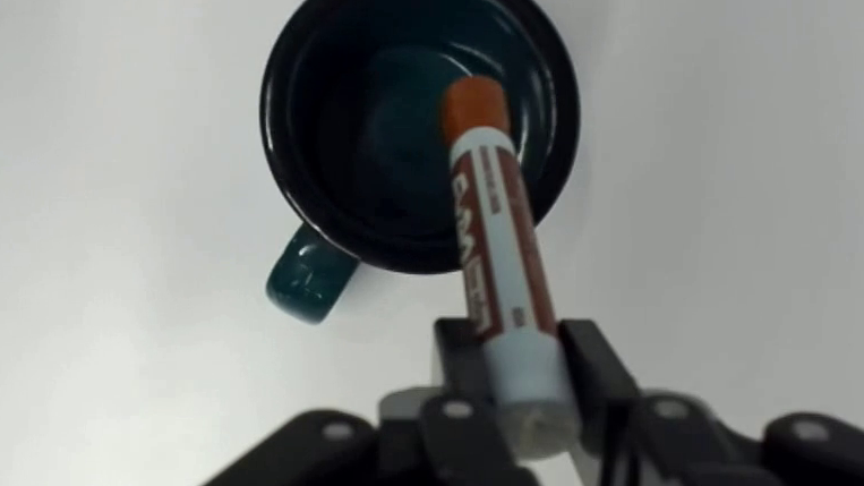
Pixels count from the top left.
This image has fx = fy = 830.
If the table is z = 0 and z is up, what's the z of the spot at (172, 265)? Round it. Approximately 0 cm
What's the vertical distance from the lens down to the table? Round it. Approximately 36 cm
